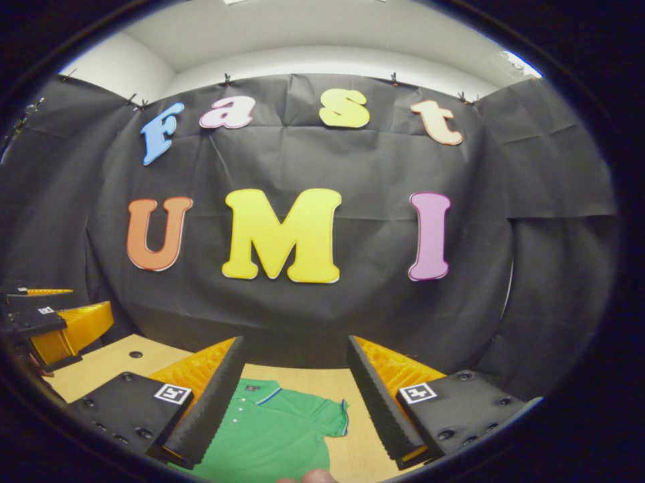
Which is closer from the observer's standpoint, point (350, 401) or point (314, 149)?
point (350, 401)

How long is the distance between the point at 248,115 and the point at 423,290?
3.101 ft

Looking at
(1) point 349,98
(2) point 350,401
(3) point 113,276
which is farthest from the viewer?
(1) point 349,98

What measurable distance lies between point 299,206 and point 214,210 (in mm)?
273

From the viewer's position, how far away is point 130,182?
57.3cm

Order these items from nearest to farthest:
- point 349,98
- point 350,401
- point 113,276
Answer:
point 350,401
point 113,276
point 349,98

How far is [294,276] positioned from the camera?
603 millimetres

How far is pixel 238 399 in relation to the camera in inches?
15.19

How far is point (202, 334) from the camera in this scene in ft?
1.867

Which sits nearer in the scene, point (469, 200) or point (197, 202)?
point (197, 202)

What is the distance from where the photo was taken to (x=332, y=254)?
2.035 feet

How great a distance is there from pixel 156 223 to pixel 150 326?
0.445 metres

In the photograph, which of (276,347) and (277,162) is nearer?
(276,347)

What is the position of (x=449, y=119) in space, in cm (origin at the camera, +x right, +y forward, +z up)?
(67.3, 77.0, 69.4)

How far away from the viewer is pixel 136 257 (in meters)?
0.553

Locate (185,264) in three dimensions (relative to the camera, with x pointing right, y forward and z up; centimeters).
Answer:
(-43.2, 58.0, -8.3)

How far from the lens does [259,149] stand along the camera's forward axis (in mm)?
655

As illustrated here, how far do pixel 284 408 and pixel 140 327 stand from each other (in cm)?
65.3

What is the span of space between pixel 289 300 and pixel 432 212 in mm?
560

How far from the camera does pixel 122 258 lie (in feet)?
1.782

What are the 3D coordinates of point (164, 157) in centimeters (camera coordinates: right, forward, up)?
(-59.4, 60.1, 37.9)

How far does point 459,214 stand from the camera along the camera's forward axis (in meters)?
0.666

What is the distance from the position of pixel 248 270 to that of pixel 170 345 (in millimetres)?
485
